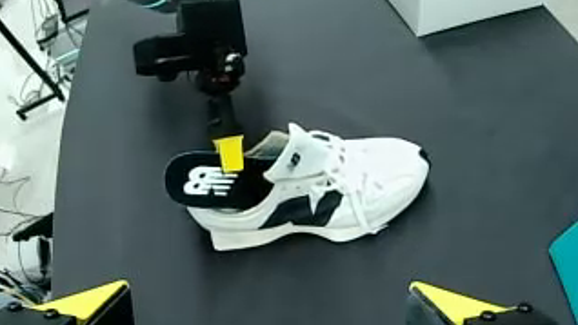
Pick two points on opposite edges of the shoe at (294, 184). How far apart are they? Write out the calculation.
True size ~ 29.4 cm
Endpoints: (170, 193), (426, 175)
Size in the image = sqrt((426 - 170)**2 + (193 - 175)**2) = 257 px
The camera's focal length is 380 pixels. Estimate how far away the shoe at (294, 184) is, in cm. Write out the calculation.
Depth = focal length * true size / size in the image = 380 * 29.4 / 257 = 43.5 cm
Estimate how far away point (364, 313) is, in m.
0.395
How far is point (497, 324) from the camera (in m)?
0.073
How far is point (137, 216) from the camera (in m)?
0.531
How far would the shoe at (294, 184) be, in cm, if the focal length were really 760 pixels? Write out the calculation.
Depth = focal length * true size / size in the image = 760 * 29.4 / 257 = 86.9 cm
